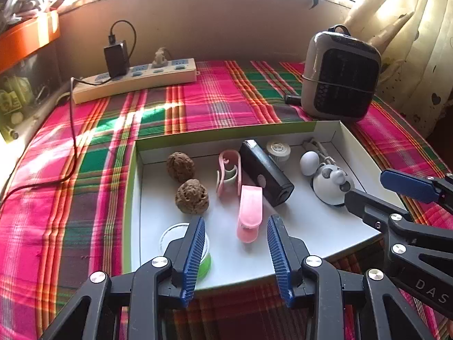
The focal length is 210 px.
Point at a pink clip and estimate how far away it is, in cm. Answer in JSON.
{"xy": [249, 221], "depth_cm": 15.2}
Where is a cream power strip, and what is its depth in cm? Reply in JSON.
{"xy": [180, 70], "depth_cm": 34.8}
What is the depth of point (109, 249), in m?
0.150
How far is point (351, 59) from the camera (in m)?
0.228
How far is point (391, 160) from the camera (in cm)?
25.3
